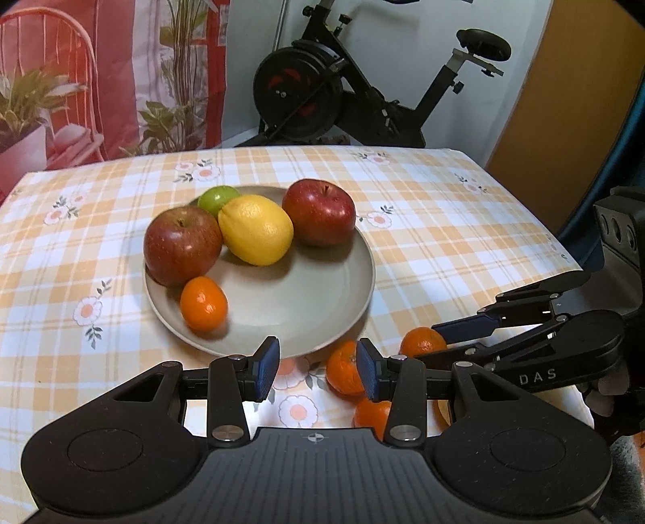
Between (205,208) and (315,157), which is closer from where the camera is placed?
(205,208)

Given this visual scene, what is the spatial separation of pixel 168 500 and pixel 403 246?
0.316 meters

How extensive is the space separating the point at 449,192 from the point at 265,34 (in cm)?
137.5

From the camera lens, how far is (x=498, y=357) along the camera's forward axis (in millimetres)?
143

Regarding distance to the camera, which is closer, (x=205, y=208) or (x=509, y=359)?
(x=509, y=359)

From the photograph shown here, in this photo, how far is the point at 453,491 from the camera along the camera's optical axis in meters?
0.040

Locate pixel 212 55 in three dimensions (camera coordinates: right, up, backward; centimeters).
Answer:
(-31.1, 65.6, -69.1)

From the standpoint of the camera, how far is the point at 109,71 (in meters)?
0.414

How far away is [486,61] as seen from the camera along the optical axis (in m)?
0.798

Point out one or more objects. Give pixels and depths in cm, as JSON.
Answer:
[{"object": "grey plate", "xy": [323, 298], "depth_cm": 25.3}, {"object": "exercise bike", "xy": [343, 93], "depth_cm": 111.8}, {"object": "lemon", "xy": [256, 230], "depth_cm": 22.8}, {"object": "green fruit", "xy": [218, 198], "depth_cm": 25.1}, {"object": "mandarin", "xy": [204, 302], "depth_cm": 19.6}]

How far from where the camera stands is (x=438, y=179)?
0.448 metres

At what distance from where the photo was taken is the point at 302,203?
0.250 m

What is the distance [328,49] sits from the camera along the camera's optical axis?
0.989 m

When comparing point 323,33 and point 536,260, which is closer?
point 536,260

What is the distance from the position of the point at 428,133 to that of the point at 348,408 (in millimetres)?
1420

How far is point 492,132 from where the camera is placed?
110.8 centimetres

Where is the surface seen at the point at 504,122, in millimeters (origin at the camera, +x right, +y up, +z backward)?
(852, 684, -1044)

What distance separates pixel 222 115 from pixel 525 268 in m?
0.989
